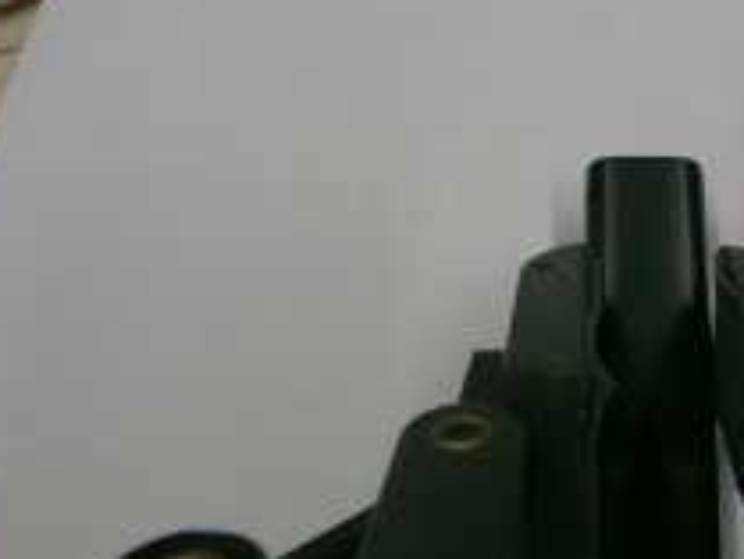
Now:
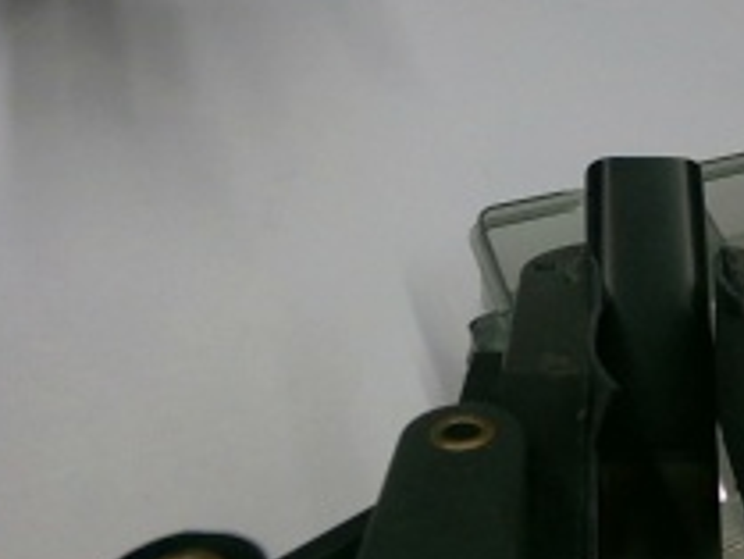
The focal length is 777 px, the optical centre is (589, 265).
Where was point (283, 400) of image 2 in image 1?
[622, 135]
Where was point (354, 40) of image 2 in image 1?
out of view
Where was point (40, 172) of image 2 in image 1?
out of view
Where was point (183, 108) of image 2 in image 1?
out of view
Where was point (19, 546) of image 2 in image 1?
[240, 235]
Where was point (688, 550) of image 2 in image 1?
on the gripper
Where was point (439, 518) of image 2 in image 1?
on the gripper
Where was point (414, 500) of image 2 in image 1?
on the gripper
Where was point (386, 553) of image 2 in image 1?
on the gripper
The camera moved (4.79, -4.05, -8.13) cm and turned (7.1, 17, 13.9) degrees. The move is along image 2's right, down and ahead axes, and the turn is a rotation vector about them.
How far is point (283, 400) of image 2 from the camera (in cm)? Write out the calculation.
In image 1: (622, 135)
Lens distortion: small
With the camera's turn undone = (622, 135) rotated by (-7.1, -17, -13.9) degrees = (368, 254)
Shift in y = 254 - 400 = -146 px
Pixels from centre = 254 - 265 = -11 px
Depth = (focal length · move down - pixels from centre · move ahead) / shift = (777 · (-4.05) - (-11) · (-8.13)) / (-146) = (-3146.85 - 89.43) / (-146) = -3236.28 / (-146) = 22.2 cm
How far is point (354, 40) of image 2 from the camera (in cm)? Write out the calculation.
In image 1: out of view, so can't triangulate
Depth by eye ≈ 31.5 cm
